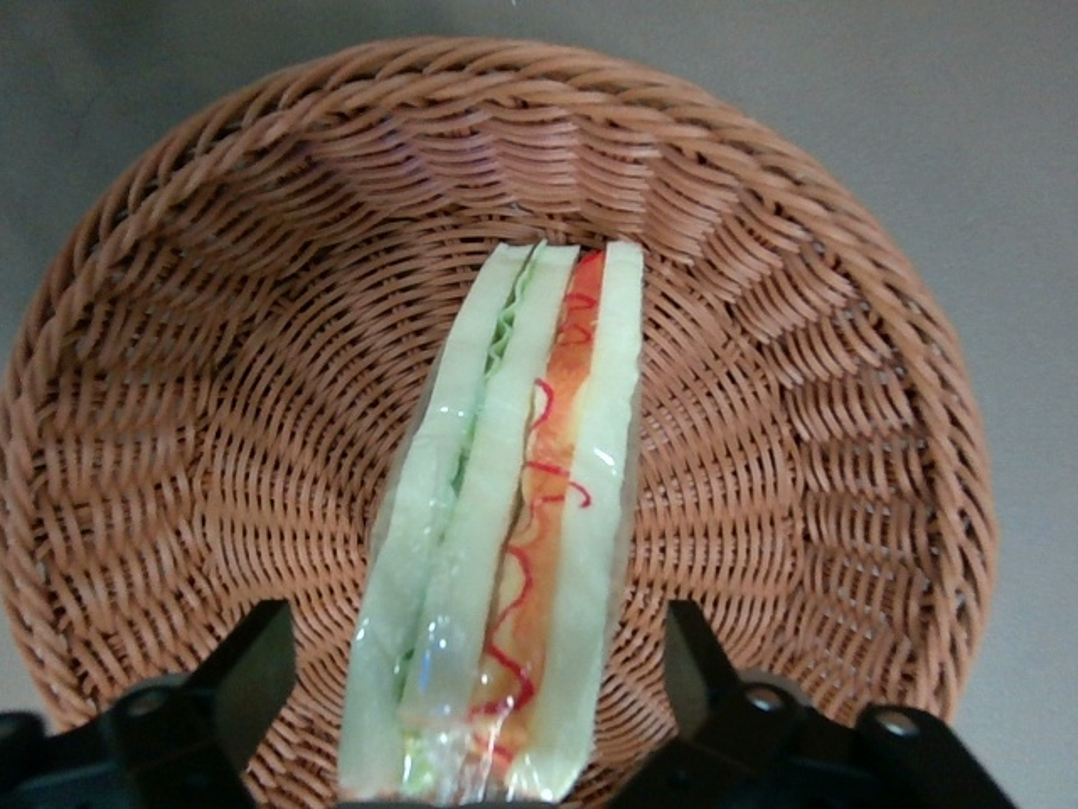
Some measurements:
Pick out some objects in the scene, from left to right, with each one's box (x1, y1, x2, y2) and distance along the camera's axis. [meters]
1. brown wicker basket: [0, 39, 995, 807], 0.227 m
2. wrapped sandwich: [339, 243, 643, 804], 0.136 m

